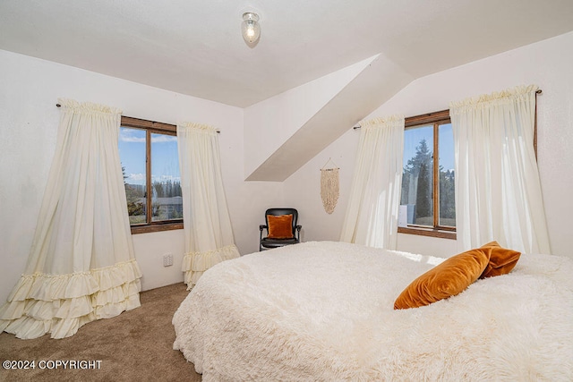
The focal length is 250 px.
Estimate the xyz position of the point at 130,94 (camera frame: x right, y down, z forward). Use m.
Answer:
(-1.83, -1.13, 2.96)

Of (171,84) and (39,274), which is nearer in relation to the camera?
(39,274)

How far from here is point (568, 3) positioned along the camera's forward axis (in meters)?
1.77

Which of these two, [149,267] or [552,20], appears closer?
[552,20]

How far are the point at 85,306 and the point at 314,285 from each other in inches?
88.4

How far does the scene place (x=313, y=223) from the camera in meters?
4.02

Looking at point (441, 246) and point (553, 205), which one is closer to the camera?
point (553, 205)

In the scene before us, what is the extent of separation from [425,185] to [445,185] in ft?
0.69

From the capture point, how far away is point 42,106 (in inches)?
96.4

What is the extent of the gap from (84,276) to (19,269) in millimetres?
576

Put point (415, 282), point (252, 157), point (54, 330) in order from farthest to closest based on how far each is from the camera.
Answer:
point (252, 157) > point (54, 330) > point (415, 282)

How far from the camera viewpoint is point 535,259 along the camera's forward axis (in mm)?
1509

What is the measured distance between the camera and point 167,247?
327cm

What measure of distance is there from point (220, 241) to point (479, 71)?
3591mm

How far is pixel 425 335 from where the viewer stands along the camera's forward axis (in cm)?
87

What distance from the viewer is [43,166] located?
2453 mm

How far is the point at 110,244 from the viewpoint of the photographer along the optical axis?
264cm

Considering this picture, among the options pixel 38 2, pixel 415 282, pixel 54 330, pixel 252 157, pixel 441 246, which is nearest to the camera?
pixel 415 282

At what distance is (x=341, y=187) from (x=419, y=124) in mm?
1250

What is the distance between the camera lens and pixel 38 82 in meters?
2.44

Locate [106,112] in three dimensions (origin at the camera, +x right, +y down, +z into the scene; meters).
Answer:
(-1.94, -0.85, 2.72)

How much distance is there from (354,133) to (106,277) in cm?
336

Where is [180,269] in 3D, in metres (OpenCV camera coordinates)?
(-1.42, 1.05, 3.37)
